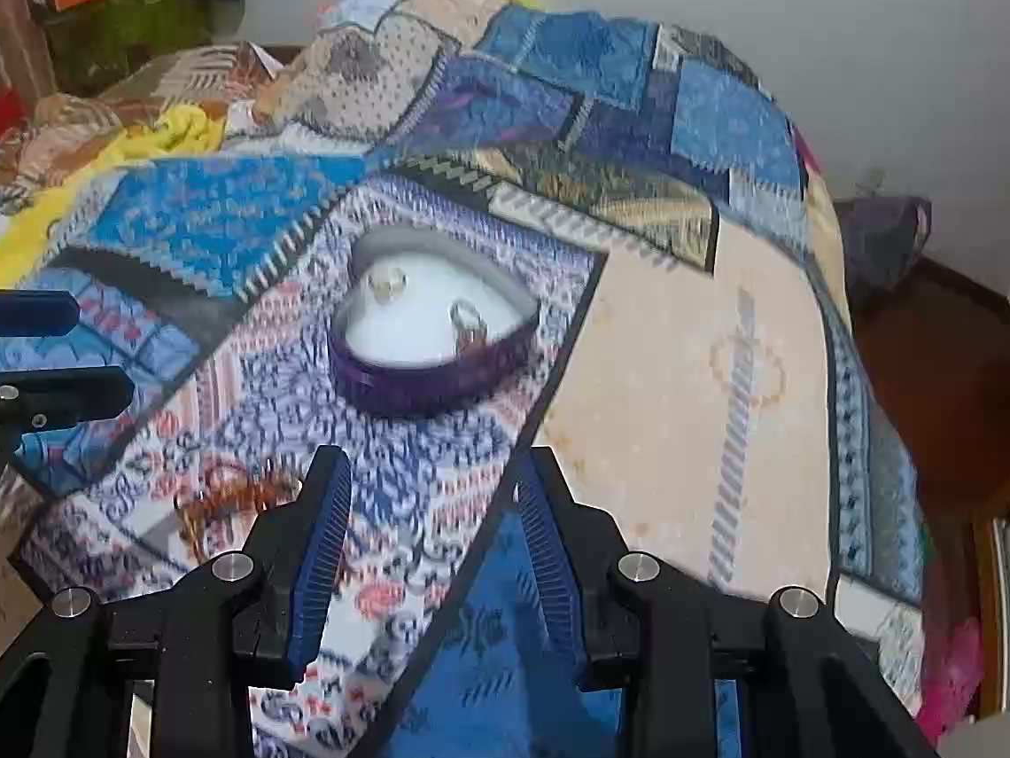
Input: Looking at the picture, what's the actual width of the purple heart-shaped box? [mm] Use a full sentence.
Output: Width-wise, the purple heart-shaped box comes in at 92 mm.
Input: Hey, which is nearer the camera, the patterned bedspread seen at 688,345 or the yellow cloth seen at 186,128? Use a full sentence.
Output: When the patterned bedspread and the yellow cloth seen at 186,128 are compared by distance to the camera, the closer is the patterned bedspread.
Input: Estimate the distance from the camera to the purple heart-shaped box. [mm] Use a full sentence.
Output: The purple heart-shaped box appears at a camera distance of 232 mm.
